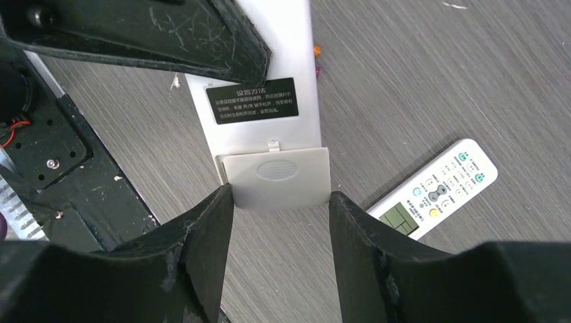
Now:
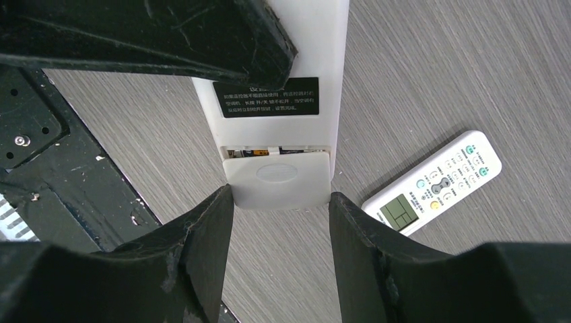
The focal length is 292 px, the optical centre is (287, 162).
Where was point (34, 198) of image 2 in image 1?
[58, 215]
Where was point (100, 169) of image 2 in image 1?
[117, 189]
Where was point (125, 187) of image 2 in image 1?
[139, 205]
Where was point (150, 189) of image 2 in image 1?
[161, 206]
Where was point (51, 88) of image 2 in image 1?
[80, 118]
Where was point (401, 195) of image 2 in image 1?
[399, 203]
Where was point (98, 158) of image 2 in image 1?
[116, 178]
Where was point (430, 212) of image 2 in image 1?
[430, 220]
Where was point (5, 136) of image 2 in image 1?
[39, 160]
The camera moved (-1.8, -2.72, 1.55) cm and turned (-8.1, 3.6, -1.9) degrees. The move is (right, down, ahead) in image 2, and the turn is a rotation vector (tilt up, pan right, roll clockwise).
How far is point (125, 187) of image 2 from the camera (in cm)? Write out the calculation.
Same point in image 1: (139, 205)
Lens distortion: small
With the camera's turn undone = (139, 205) rotated by (8.1, -3.6, 1.9) degrees = (116, 159)
Shift in y = 159 - 187 = -28 px
Pixels from centre = 159 - 162 = -3 px
Depth = (focal length * move down - pixels from centre * move ahead) / shift = (292 * (-2.72) - (-3) * 1.55) / (-28) = (-794.24 - (-4.65)) / (-28) = -789.59 / (-28) = 28.2 cm
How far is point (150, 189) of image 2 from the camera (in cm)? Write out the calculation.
Same point in image 1: (161, 206)
Lens distortion: small
With the camera's turn undone = (161, 206) rotated by (8.1, -3.6, 1.9) degrees = (139, 160)
Shift in y = 160 - 189 = -29 px
Pixels from centre = 160 - 162 = -2 px
Depth = (focal length * move down - pixels from centre * move ahead) / shift = (292 * (-2.72) - (-2) * 1.55) / (-29) = (-794.24 - (-3.1)) / (-29) = -791.14 / (-29) = 27.3 cm
